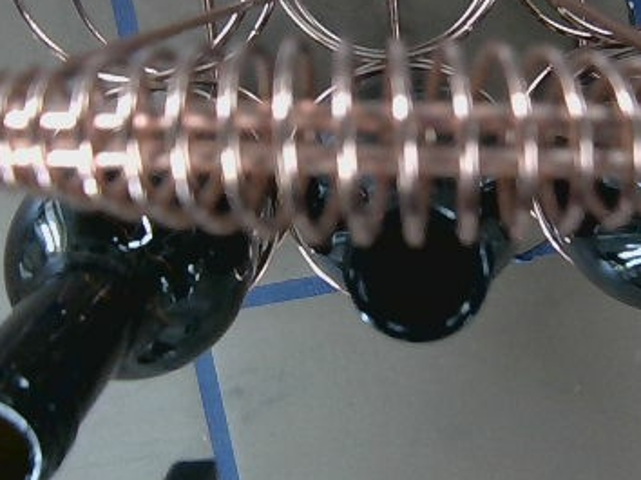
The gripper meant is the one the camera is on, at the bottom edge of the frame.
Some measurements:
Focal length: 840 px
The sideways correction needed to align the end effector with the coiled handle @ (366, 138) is 2 centimetres left.
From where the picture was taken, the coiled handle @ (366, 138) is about 15 centimetres away.
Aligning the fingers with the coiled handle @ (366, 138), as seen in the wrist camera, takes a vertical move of 6 centimetres up.
